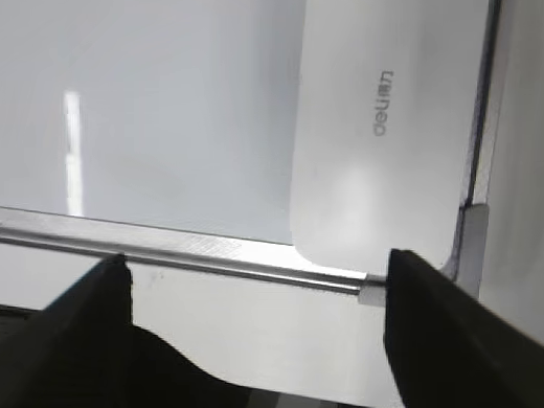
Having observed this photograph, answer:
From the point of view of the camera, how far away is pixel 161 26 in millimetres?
229

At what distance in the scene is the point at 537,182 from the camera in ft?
0.700

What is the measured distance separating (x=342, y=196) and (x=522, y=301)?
0.321 ft

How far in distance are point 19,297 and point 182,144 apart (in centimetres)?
12.7

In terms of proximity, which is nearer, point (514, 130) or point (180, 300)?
point (514, 130)

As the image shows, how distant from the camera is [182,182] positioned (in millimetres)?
243

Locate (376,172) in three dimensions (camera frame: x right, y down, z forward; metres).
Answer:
(0.038, -0.012, 0.189)

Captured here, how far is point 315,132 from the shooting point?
0.188m

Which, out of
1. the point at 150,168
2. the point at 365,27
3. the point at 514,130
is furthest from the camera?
the point at 150,168

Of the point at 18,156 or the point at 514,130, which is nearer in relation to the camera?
the point at 514,130

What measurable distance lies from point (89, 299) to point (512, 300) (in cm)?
19.1

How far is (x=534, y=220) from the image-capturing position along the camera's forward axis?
0.712 feet

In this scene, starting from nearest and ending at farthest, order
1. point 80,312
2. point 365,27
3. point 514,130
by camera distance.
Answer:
point 80,312
point 365,27
point 514,130

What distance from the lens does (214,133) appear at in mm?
235

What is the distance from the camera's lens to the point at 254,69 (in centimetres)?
22.5

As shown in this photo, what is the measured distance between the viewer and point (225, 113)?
9.13 inches

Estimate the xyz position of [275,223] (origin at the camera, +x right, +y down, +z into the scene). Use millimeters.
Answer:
(2, 9, 239)

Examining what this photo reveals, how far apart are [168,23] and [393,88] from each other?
0.358ft

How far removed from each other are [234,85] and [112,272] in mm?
140

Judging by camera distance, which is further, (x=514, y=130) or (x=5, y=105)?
(x=5, y=105)

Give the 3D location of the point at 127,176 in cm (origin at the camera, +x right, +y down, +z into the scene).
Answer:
(-7.1, -1.4, 24.8)

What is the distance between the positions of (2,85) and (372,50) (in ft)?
0.604

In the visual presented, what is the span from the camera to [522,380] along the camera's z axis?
7.2cm
